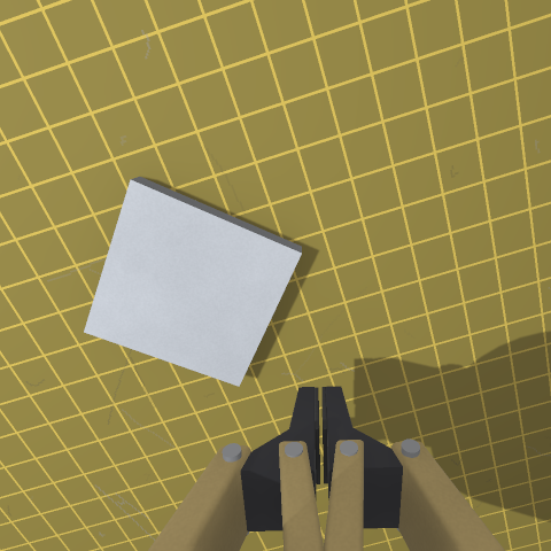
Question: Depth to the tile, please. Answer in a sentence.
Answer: The tile is at a depth of 133 mm.

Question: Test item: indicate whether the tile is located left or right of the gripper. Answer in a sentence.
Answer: To bring the tool in line with the tile, nudge it left.

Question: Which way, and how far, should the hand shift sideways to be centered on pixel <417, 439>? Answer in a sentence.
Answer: Relative to the jaws, the side-to-side position of pixel <417, 439> is 41 mm right.

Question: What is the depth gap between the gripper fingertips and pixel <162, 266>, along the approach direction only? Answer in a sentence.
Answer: The forward offset of pixel <162, 266> from the gripper's fingertips along the approach axis is 17 mm.

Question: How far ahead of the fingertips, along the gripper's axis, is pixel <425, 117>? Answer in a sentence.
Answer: Projected onto the approach axis, the distance from the fingertips to pixel <425, 117> comes to 27 mm.

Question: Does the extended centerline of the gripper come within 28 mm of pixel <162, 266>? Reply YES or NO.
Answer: NO

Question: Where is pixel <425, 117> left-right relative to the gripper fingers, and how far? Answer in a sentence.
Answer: Measured sideways from the fingers, the position of pixel <425, 117> is 33 mm right.

